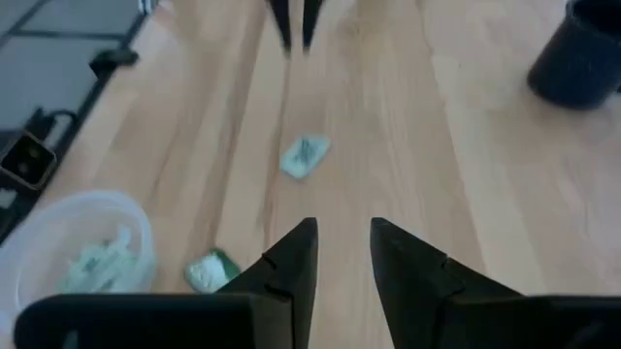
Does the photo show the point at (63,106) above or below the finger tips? above
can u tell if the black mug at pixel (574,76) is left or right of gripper right
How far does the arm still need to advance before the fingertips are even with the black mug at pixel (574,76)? about 10.2 inches
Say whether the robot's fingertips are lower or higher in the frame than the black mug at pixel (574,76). lower
